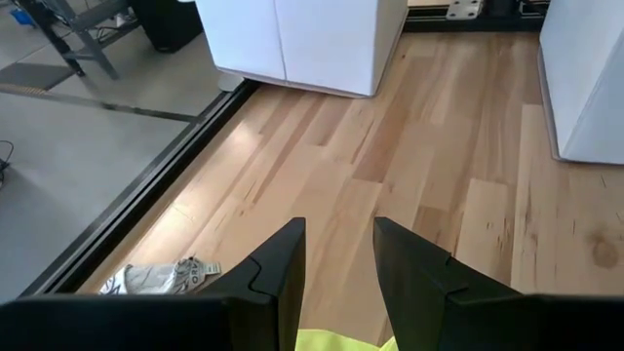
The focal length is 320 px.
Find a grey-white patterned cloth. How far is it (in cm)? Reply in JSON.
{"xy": [176, 278], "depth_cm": 30.8}
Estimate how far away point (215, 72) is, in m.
2.72
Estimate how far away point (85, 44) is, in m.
2.86
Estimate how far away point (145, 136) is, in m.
2.23
